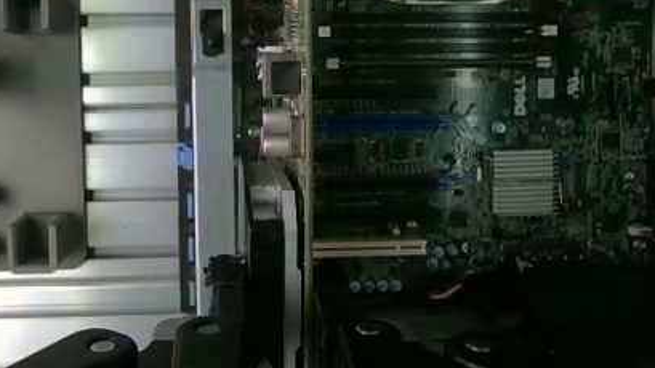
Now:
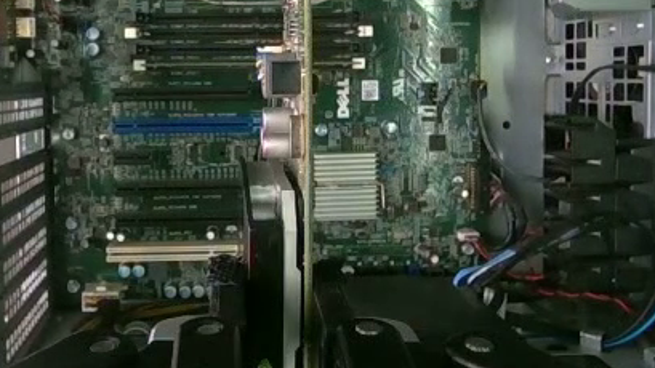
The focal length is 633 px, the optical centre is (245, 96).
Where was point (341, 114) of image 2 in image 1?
[518, 112]
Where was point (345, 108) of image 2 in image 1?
[522, 105]
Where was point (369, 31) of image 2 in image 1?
[553, 30]
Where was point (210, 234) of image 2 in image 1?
[395, 230]
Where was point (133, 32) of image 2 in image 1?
[327, 31]
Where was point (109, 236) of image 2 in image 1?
hidden
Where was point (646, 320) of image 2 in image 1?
out of view
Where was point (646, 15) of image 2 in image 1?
out of view
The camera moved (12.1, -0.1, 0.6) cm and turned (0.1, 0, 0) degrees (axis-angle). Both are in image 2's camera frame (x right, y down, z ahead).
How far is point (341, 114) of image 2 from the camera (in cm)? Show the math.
Same point in image 1: (518, 112)
Lens distortion: small
Corrected for the turn = (518, 112) rotated by (-0.1, 0, 0) degrees = (518, 113)
Disparity in x = 518 - 341 = 177 px
Pixels from centre = 518 - 245 = 273 px
Depth = (focal length * move right - pixels from centre * move ahead) / disparity = (633 * 12.1 - 273 * 0.6) / 177 = (7659.3 - 163.8) / 177 = 7495.5 / 177 = 42.3 cm
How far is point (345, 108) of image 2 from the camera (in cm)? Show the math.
Same point in image 1: (522, 105)
Lens distortion: small
Corrected for the turn = (522, 105) rotated by (-0.1, 0, 0) degrees = (522, 106)
Disparity in x = 522 - 345 = 177 px
Pixels from centre = 522 - 245 = 277 px
Depth = (focal length * move right - pixels from centre * move ahead) / disparity = (633 * 12.1 - 277 * 0.6) / 177 = (7659.3 - 166.2) / 177 = 7493.1 / 177 = 42.3 cm
